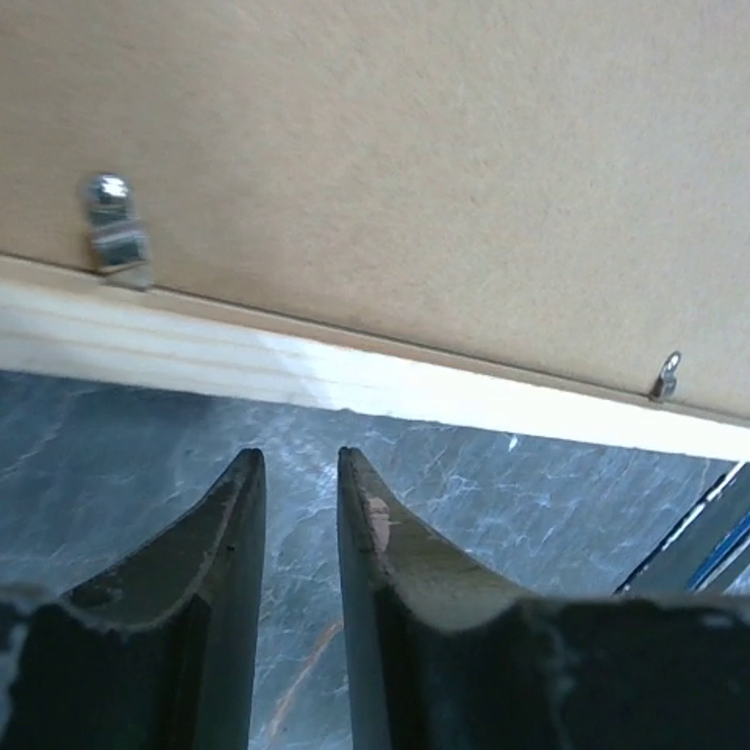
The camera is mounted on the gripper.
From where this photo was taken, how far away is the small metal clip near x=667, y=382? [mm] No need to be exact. 229
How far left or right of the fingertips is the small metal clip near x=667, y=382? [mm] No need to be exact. right by 125
